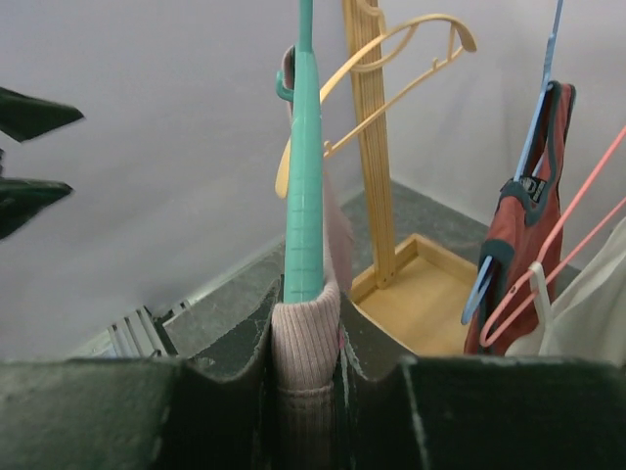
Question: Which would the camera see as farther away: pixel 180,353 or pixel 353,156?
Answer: Pixel 353,156

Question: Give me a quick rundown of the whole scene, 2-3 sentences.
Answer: A wrist-view shot shows dark gripper jaws at the bottom, with a teal hanger and pale pink knit fabric right at them. Behind is a light wooden stand with a wooden hanger, and on the right are blue and pink hangers with a red and dark garment and a whitish cloth. The background is a plain grey wall and a grey floor.

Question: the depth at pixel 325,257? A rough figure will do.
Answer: 4 inches

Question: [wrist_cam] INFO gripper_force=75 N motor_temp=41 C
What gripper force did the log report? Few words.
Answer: 75 N

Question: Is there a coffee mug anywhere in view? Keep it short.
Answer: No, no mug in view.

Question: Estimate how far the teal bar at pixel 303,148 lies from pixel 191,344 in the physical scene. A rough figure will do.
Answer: 30 inches

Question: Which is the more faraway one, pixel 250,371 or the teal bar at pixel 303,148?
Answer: The teal bar at pixel 303,148

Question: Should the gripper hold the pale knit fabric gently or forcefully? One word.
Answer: Gently

